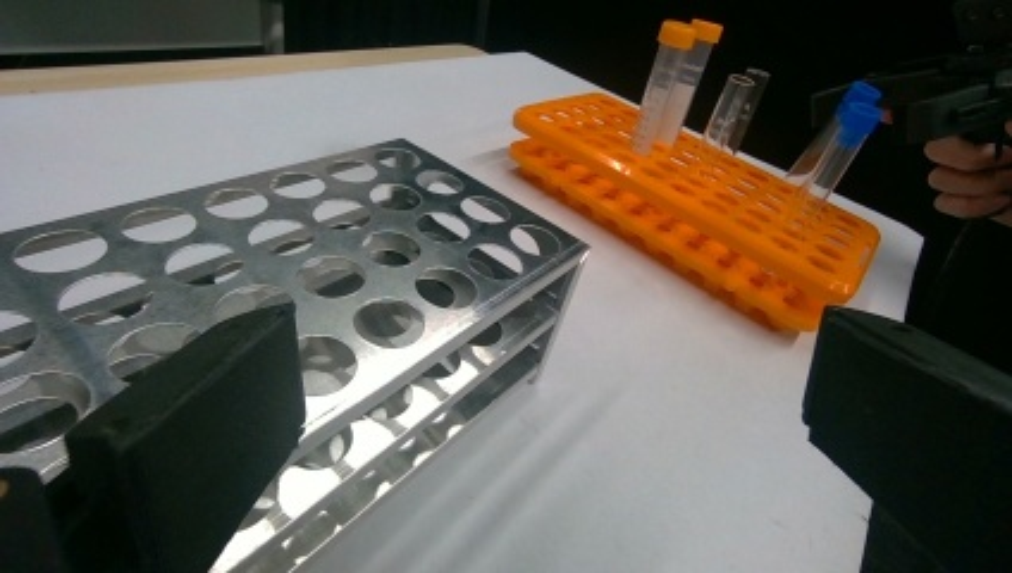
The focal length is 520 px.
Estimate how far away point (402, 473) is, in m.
0.169
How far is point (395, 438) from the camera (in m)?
0.147
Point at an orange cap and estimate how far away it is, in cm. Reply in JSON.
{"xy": [676, 37], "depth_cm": 30.4}
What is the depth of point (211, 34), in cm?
159.0
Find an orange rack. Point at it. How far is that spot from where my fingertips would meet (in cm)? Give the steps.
Where the fingertips would meet: at (550, 321), depth ≈ 11.4 cm
Orange rack: at (690, 201), depth ≈ 31.4 cm
Forward = object depth - fingertip depth = 31.4 - 11.4 = 20.0 cm
Right of the fingertips ≈ 10.3 cm
Down from the fingertips ≈ -5.9 cm
Straight-line distance = sqrt(forward^2 + right^2 + down^2) = sqrt(20.0^2 + 10.3^2 + (-5.9)^2) = 23.3 cm
